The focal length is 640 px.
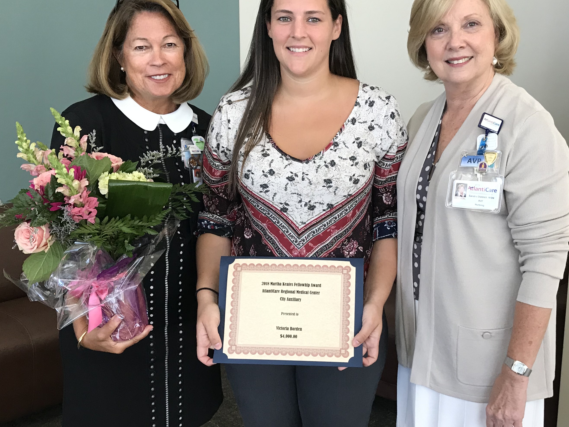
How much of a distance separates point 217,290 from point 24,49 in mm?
2339

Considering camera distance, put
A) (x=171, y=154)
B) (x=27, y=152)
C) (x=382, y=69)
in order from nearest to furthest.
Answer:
(x=27, y=152) < (x=171, y=154) < (x=382, y=69)

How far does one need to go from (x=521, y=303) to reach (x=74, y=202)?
102 centimetres

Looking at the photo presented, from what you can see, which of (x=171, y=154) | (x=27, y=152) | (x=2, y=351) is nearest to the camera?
(x=27, y=152)

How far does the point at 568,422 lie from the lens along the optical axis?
248 cm

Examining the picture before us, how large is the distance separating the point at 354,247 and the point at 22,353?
1.96 m

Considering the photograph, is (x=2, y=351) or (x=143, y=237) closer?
(x=143, y=237)

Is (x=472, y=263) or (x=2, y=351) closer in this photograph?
(x=472, y=263)

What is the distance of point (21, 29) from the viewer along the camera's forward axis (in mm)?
3360

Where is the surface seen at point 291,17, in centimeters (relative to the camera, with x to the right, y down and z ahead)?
(2, -47, 153)

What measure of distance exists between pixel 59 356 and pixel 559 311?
7.37ft

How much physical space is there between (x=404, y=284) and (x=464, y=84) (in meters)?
0.52

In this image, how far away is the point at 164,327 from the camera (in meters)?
1.78

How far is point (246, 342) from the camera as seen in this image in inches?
58.1

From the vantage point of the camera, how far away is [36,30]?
11.2ft

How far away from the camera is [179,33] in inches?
72.8

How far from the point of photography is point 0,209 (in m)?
3.28

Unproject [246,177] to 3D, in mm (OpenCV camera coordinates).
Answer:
(-94, -89, 1593)

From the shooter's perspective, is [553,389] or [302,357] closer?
[302,357]

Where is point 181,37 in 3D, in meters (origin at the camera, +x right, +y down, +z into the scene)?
(-0.30, -0.51, 1.86)

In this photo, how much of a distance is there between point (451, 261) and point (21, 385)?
2.21 metres

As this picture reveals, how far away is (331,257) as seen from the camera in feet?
5.08

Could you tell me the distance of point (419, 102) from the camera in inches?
143
